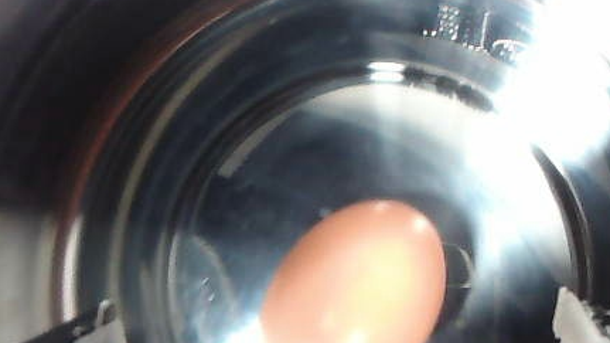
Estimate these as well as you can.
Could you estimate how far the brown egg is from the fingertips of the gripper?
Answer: 0.8 inches
